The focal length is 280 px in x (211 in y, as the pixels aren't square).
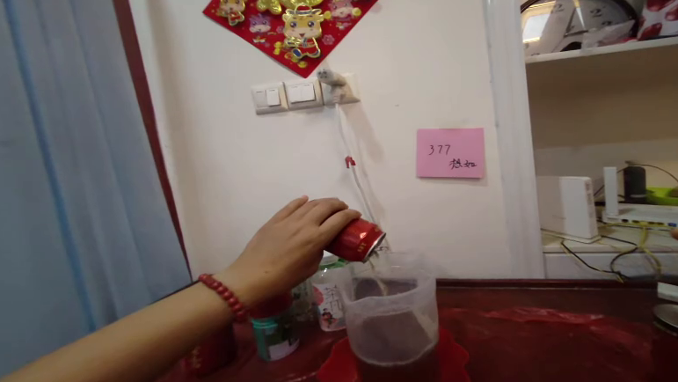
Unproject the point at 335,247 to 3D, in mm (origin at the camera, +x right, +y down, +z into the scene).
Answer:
(0, 88, 358)

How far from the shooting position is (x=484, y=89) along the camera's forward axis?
1.569ft

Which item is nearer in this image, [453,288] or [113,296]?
[453,288]

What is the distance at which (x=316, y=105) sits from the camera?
2.053 feet

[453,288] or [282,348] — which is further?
[453,288]

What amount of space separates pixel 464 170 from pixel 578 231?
1.015ft

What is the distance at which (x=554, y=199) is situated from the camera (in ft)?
1.80

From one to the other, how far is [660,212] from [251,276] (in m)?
0.90

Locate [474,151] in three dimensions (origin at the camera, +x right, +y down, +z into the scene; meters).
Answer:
(0.280, -0.106, 0.521)

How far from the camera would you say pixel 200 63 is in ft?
2.33

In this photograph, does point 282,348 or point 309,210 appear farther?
point 282,348

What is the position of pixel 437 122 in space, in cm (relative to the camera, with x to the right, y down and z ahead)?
(20.6, -18.9, 53.2)

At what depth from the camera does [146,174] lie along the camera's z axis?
2.497 feet

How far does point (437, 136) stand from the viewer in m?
0.54

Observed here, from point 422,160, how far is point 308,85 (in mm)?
335

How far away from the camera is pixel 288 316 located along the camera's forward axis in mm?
511

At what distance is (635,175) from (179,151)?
4.198 ft

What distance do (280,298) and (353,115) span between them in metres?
0.47

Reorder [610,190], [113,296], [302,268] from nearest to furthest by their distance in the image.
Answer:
1. [302,268]
2. [610,190]
3. [113,296]

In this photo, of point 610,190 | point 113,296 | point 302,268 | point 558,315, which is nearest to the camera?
point 302,268

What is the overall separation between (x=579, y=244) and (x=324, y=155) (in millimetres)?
601

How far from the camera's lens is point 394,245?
65.2 cm

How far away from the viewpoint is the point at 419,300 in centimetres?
31.9
